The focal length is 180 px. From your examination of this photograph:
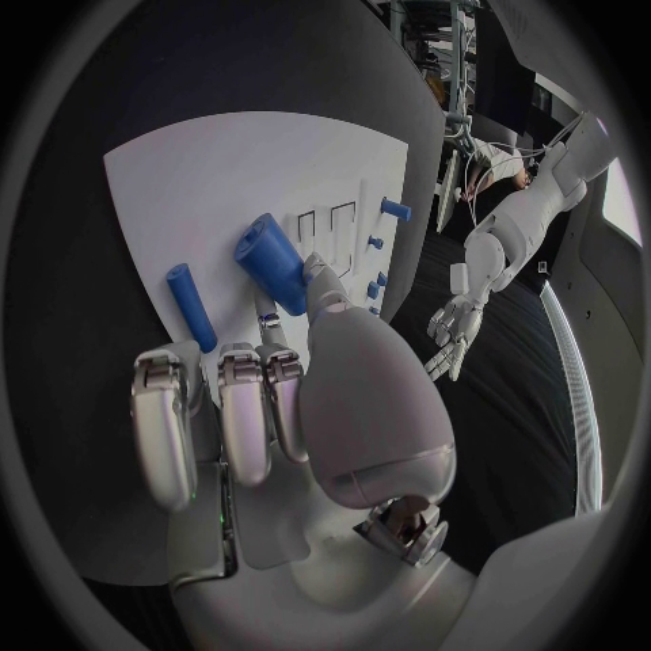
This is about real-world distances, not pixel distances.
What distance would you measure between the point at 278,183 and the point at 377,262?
23.7 cm

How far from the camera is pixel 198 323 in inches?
3.98

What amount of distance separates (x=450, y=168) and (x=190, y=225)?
1.95m

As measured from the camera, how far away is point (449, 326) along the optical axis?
0.33 m

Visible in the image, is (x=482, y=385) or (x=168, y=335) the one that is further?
(x=482, y=385)

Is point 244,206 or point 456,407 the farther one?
point 456,407

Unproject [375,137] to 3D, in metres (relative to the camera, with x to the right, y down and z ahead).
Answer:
(0.068, -0.191, 0.179)

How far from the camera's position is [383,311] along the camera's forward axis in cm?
50.8

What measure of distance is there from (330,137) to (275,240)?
10.6 cm

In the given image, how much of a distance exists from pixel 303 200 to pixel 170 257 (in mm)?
110

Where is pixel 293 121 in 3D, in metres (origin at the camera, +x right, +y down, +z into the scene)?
(-0.021, -0.125, 0.105)

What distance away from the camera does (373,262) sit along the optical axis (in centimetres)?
29.8

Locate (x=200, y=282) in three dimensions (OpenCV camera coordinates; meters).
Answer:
(-0.081, -0.023, 0.105)

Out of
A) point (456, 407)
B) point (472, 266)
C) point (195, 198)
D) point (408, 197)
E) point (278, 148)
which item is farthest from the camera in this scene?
point (456, 407)

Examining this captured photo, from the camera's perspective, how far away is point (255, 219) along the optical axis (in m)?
0.12

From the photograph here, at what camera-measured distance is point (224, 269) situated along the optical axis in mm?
117

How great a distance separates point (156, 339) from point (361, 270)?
0.26 m

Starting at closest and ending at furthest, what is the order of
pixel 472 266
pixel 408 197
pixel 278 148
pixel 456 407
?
1. pixel 278 148
2. pixel 472 266
3. pixel 408 197
4. pixel 456 407

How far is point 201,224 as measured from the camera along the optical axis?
9.2 cm

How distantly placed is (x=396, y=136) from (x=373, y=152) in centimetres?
9.2

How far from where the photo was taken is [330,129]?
0.13 metres

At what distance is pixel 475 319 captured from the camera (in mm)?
285

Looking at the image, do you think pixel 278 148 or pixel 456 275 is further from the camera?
pixel 456 275
